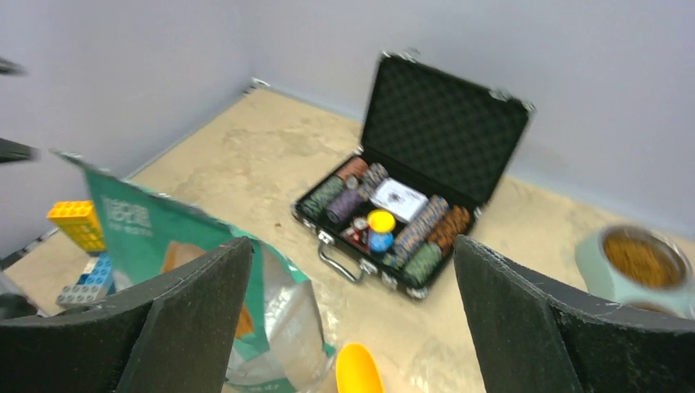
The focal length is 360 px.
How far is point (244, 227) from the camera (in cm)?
69.8
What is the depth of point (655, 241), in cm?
59.9
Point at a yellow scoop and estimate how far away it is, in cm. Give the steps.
Location: (361, 372)
Edge pixels: (336, 368), (377, 368)
Span in pixels = 377 − 336 = 41 px
Actual span ≈ 5.5 cm
Depth = focal length × actual span ÷ span in pixels = 360 × 5.5 ÷ 41 = 48.3 cm
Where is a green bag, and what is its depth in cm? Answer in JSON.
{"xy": [160, 232], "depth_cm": 31.3}
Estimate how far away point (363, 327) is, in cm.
56.3
